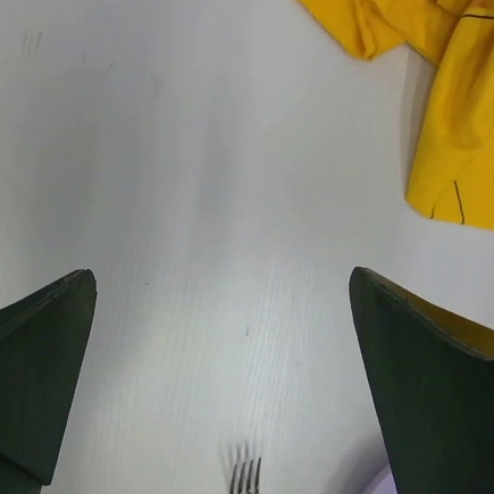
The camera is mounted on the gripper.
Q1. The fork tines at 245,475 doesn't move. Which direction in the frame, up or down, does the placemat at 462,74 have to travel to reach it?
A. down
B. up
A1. A

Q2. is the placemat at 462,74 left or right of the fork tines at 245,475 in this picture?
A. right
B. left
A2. A

